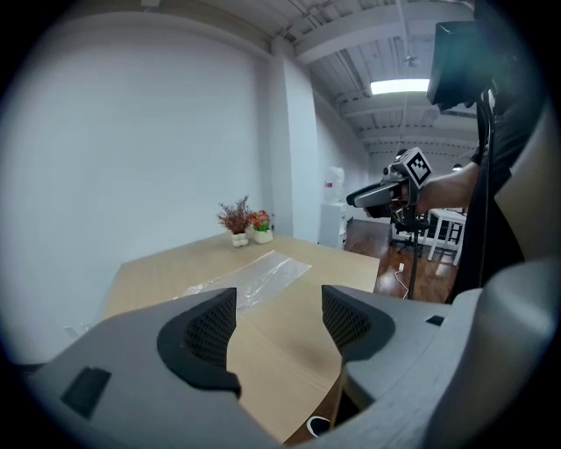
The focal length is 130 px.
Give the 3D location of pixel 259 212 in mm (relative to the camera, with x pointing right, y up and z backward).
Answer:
(-116, 59, -782)

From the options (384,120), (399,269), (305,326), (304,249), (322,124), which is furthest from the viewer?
(384,120)

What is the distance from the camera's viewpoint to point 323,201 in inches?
68.61

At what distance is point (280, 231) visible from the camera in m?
1.419

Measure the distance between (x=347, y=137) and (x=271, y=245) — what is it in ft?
12.292

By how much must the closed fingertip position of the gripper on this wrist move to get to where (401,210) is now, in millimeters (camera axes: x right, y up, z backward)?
(246, 78, -109)

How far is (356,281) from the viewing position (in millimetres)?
415

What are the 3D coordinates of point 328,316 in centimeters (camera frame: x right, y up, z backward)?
(3.4, -6.6, -7.9)

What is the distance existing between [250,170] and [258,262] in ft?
2.862

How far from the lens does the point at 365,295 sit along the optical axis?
6.3cm

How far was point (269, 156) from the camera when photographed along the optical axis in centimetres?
127.5

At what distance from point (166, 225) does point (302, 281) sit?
2.917 ft

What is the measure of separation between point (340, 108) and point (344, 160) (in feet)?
4.271

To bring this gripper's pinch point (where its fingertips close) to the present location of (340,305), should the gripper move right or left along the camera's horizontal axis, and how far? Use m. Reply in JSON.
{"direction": "right", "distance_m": 0.028}

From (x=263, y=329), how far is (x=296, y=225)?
109.2 centimetres

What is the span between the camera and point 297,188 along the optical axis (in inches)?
49.14

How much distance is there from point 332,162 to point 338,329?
2.865 m

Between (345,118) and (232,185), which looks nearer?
(232,185)

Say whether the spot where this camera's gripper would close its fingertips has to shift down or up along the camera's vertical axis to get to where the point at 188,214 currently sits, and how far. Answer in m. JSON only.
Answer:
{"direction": "up", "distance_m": 0.109}

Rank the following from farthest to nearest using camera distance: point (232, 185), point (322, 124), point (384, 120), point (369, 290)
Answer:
point (384, 120)
point (322, 124)
point (232, 185)
point (369, 290)

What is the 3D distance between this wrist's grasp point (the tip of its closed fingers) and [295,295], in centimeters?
33.4

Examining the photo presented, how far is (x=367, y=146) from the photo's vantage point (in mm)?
4165

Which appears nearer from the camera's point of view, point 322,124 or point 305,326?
point 305,326

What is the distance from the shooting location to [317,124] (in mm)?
1940

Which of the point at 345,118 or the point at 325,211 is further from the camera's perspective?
the point at 345,118

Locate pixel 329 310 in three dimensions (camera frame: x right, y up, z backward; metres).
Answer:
(0.034, -0.061, -0.078)

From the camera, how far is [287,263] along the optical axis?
573 millimetres
